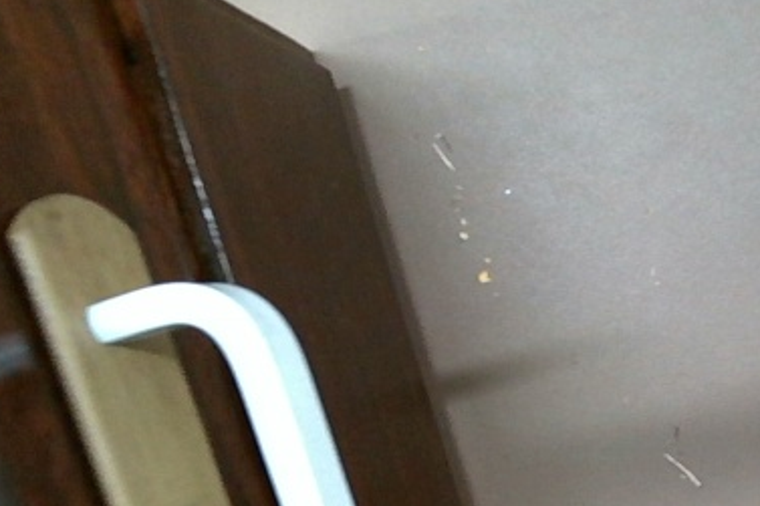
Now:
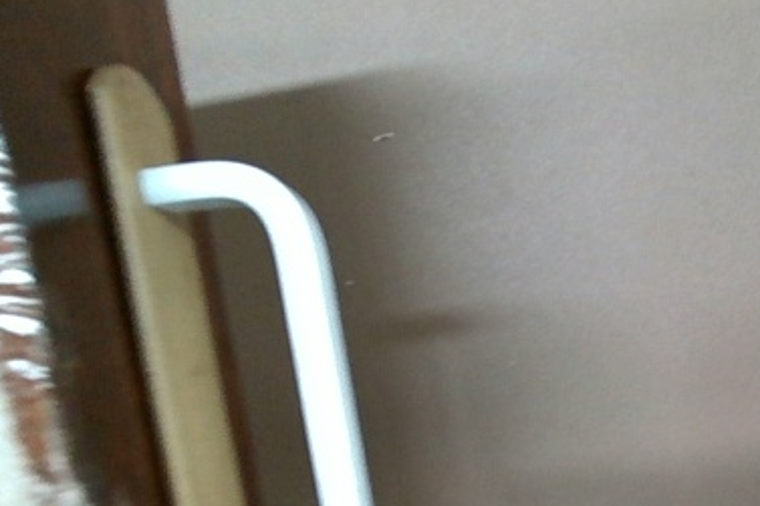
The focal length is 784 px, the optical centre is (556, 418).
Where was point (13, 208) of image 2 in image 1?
moved
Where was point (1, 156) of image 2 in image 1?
moved
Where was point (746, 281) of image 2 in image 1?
out of view
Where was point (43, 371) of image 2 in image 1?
moved
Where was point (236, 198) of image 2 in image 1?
moved
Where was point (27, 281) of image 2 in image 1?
moved
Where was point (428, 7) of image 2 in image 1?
out of view
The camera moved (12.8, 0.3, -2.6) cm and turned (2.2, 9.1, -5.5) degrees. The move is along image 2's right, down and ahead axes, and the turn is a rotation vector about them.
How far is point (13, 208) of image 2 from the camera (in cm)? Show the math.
Match in image 1: it moved, so can't triangulate
Depth: about 12.2 cm
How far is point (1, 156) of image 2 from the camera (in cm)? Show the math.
Match in image 1: it moved, so can't triangulate
Depth: about 12.1 cm
